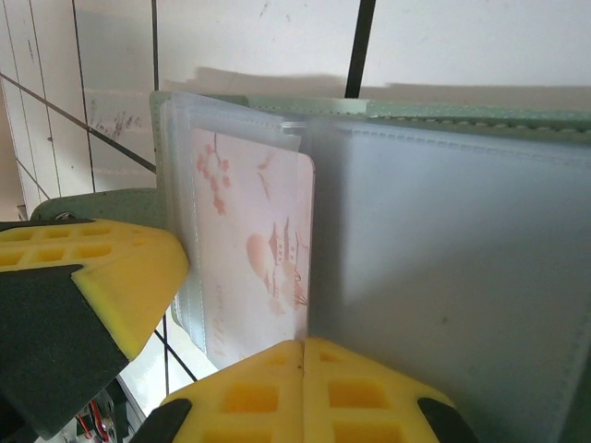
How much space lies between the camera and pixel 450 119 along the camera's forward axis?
68mm

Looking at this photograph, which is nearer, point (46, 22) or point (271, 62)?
point (271, 62)

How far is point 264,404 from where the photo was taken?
0.072m

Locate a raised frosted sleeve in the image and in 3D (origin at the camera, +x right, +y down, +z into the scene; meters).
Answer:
[443, 259], at (0.028, 0.007, 0.069)

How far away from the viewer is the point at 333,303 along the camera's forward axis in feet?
0.304

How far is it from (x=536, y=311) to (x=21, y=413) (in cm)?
13.3

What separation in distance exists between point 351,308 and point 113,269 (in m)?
0.071

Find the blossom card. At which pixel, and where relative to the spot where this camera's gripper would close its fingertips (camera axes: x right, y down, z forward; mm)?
(254,250), offset (-13, -27, 9)

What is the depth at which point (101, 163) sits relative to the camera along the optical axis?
220 millimetres

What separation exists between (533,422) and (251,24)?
11.2 cm

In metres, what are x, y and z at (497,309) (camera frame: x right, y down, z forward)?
(0.036, 0.015, 0.065)

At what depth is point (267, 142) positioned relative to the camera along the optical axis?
0.293 feet

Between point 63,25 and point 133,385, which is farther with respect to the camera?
point 133,385

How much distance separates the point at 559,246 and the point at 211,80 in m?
0.106

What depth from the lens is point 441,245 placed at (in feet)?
0.226

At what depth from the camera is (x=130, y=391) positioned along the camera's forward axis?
28.6 cm

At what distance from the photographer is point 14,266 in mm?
103

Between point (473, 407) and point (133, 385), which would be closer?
point (473, 407)

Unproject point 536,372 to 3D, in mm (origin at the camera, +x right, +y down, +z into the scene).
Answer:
(42, 26, 63)
